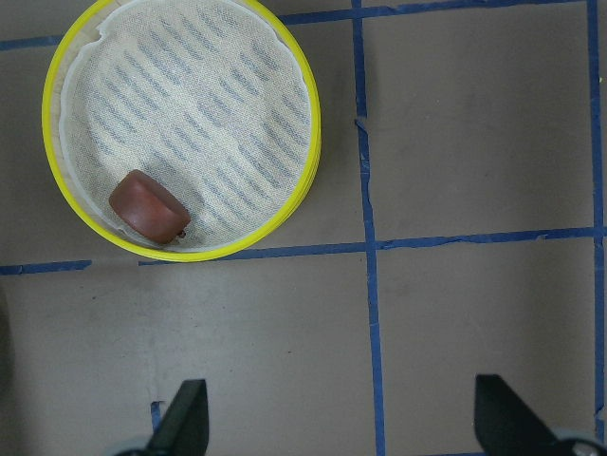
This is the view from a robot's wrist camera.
Pixel x=444, y=59 sits 44.7 cm from the camera.
Pixel x=12, y=81 sits 46.4 cm from the camera.
Pixel x=511, y=65 sits 44.5 cm from the camera.
Pixel x=253, y=153 sits 37.7 cm from the camera.
Pixel x=156, y=274 sits 47.7 cm from the camera.
Pixel x=396, y=42 sits 44.7 cm from the camera.
As the crow flies, pixel x=396, y=42 to pixel x=511, y=65 is 11.8 cm.
